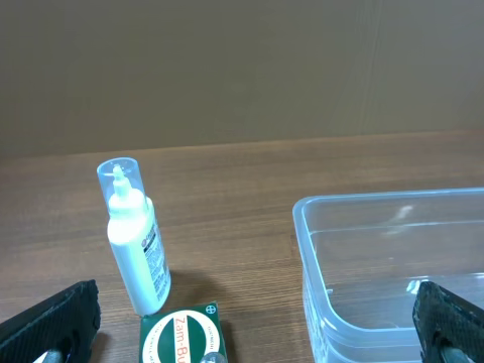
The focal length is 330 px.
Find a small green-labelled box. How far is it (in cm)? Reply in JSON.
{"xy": [180, 337], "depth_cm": 24.1}
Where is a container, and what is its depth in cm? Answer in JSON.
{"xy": [483, 240], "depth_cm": 30.3}
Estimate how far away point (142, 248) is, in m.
0.26
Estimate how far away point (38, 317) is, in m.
0.07
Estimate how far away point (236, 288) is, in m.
0.32
